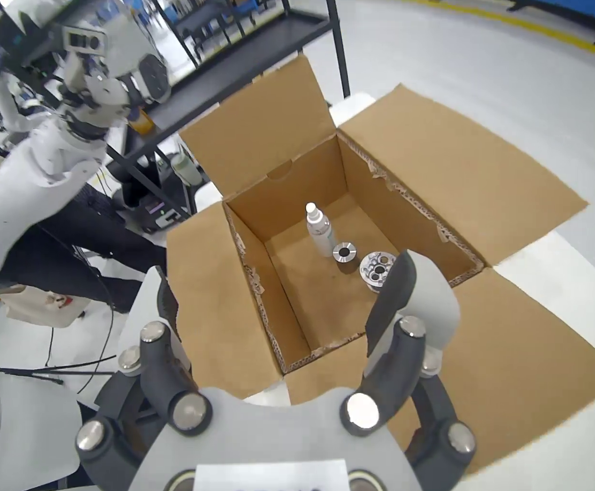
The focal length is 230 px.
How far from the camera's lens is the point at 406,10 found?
6.756 ft

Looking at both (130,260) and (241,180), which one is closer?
(241,180)

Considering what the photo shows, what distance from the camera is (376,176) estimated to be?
0.336m

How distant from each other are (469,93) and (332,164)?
1.527m

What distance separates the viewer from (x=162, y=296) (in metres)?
0.094

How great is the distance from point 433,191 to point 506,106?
1550mm

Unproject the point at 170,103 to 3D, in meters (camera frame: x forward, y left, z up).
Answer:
(0.766, 0.445, 0.488)

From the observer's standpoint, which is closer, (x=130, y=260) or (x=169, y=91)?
(x=169, y=91)

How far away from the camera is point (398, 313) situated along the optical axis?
0.082 metres

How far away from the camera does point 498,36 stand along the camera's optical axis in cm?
150.3

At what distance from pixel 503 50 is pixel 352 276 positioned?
2.125 metres

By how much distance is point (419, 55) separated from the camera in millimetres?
1665

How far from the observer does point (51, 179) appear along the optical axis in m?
0.354

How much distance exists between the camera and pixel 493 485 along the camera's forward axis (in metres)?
0.248

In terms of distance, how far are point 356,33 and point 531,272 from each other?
2741mm

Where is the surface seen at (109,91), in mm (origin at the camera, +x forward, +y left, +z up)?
(296, 265, 215)

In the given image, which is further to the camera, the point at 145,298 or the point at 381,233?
the point at 381,233

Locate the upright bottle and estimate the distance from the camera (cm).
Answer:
(318,226), 36.8 cm

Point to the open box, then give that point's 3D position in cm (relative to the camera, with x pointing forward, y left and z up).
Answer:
(468, 173), at (26.9, -19.9, 8.2)
